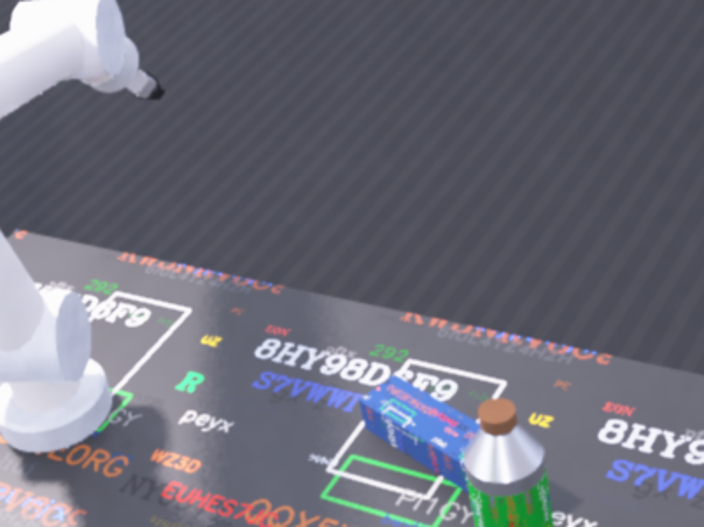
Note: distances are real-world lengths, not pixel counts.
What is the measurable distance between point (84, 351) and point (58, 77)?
0.29 metres

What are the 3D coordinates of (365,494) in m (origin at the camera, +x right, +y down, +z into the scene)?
(0.012, 0.211, 1.382)

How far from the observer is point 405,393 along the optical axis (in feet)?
4.69

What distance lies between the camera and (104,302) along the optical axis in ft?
5.58

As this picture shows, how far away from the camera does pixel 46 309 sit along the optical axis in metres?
1.45

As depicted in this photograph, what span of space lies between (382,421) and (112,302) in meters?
0.42

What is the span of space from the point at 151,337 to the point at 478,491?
1.716 ft

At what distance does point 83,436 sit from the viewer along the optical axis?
1.51 metres

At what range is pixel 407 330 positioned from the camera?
5.138ft

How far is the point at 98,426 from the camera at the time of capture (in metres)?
1.52

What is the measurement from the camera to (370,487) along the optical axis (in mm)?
1389

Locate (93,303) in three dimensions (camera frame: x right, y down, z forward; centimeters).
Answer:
(-29.3, 4.6, 170.1)

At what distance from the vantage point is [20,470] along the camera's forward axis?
1.49 meters

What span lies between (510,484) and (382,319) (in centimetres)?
40.3
